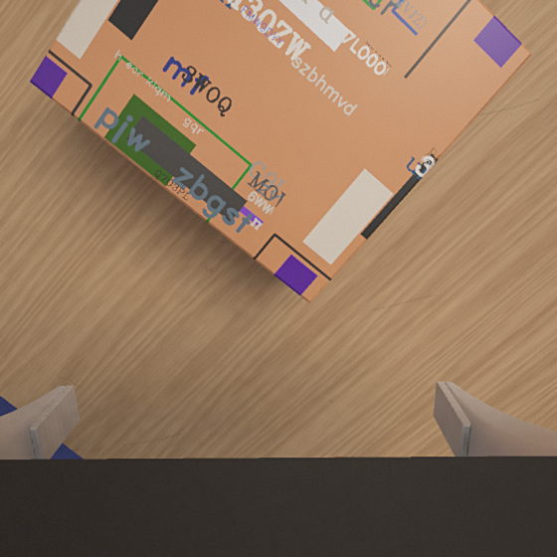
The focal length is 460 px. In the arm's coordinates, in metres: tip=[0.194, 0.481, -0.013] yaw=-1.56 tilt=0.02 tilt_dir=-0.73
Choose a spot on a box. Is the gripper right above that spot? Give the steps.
Box: pixel (282, 108)
Going straight down, the gripper lands at: (263, 313)
Gap right in the image ≈ 0.009 m
Gap up in the image ≈ 0.077 m
Image right, in the arm's axes = (cos(yaw), sin(yaw)) = (cos(-1.56), sin(-1.56)) = (0.011, -1.000)
Image up, in the arm's axes = (-sin(yaw), cos(yaw)) = (1.000, 0.011)
Move = gap right × image right + gap up × image up = 0.009 × (0.011, -1.000) + 0.077 × (1.000, 0.011) = (0.077, -0.008) m
New position = tip + move = (0.194, 0.481) + (0.077, -0.008) = (0.271, 0.473) m
Length of the move = √(0.077² + (-0.008)²) = 0.077 m
Lined up (within 0.02 m)? 0.077 ≥ 0.02, so no
